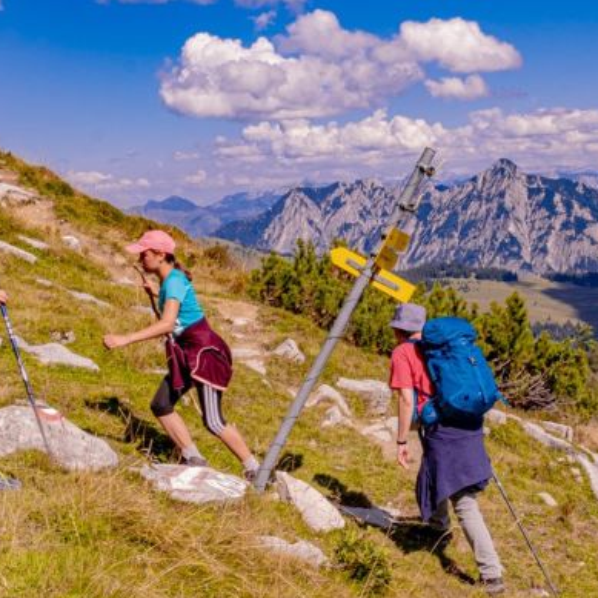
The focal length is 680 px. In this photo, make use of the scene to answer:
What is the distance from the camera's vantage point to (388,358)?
2127 centimetres

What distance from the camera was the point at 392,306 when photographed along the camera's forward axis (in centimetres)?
2380

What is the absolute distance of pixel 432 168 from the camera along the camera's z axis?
22.6 feet

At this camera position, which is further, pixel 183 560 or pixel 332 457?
pixel 332 457

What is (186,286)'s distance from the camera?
24.1 feet

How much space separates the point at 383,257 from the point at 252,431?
5.81 meters

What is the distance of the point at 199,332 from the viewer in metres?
7.50

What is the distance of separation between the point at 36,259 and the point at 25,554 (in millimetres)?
15436

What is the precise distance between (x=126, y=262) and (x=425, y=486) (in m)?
18.2

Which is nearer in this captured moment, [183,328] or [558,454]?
[183,328]

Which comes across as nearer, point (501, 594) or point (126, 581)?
point (126, 581)

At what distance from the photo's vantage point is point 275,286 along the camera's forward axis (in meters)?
23.9

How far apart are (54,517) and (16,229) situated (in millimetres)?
17299

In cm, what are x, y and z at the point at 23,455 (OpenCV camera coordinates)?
(-269, 154, 701)

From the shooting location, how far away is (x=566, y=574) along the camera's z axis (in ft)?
29.9

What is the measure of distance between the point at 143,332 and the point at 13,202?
1988 cm

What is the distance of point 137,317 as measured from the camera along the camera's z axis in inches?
632

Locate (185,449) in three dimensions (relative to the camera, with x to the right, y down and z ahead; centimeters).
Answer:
(-128, 172, 796)

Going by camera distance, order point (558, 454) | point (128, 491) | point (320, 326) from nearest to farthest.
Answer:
point (128, 491)
point (558, 454)
point (320, 326)

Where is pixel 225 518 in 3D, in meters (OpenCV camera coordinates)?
(-0.65, 1.97, 6.22)

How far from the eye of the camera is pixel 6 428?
24.3 feet

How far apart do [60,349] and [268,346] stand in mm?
6834

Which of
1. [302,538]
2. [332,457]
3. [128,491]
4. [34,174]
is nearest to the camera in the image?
[128,491]
